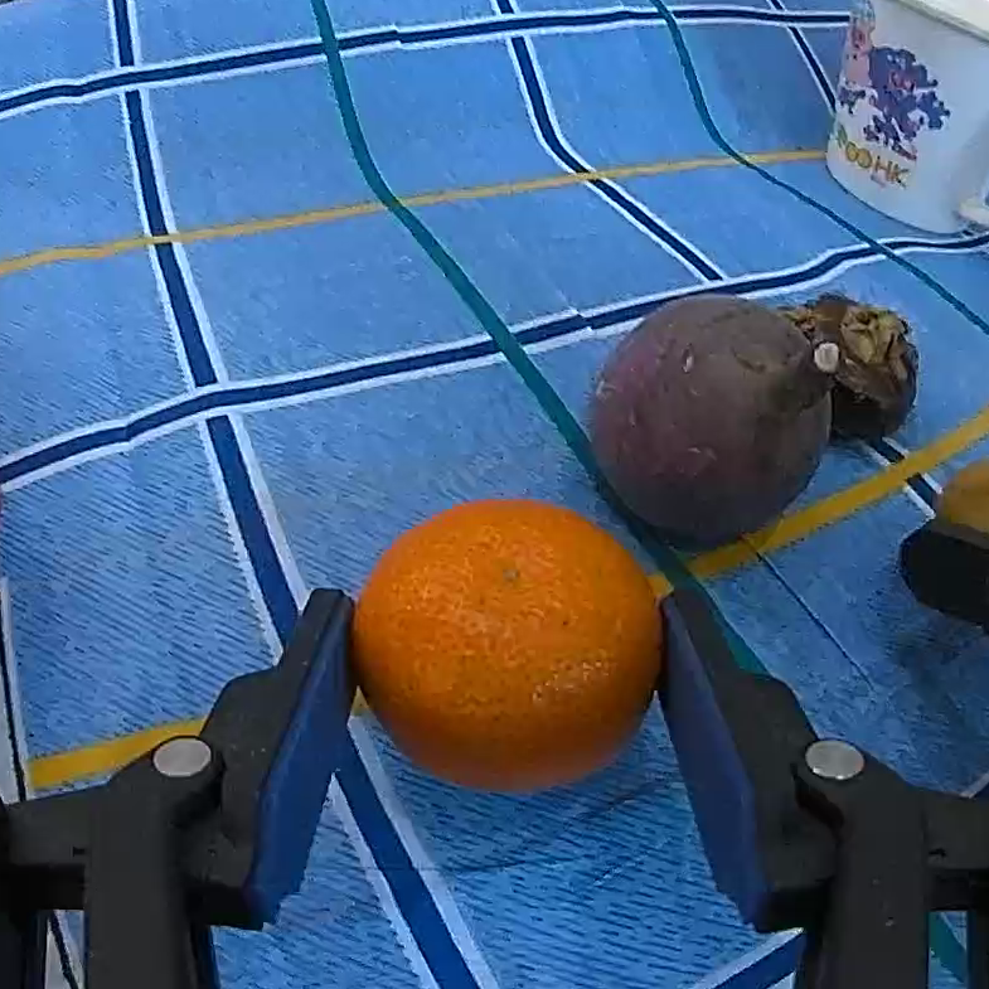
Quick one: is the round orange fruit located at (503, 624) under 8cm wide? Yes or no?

Yes.

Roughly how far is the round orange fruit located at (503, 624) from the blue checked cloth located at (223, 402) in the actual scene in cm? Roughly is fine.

11cm.

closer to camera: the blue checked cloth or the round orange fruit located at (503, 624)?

The round orange fruit.

